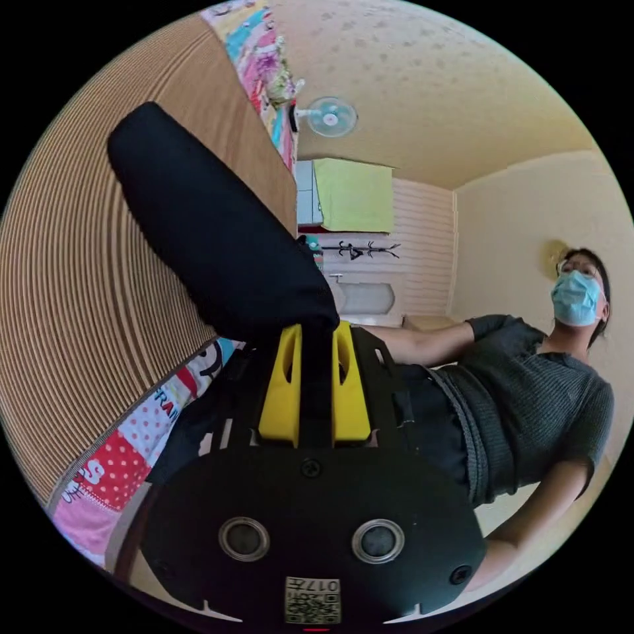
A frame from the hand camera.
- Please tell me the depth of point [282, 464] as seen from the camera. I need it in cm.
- Maybe 4.7 cm.
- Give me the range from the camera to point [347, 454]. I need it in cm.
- I'd estimate 5.0 cm.
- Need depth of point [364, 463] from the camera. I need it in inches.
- 1.9 in.
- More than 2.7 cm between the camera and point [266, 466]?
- yes
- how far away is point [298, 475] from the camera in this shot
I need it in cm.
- It's roughly 4.5 cm from the lens.
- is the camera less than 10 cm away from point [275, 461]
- yes
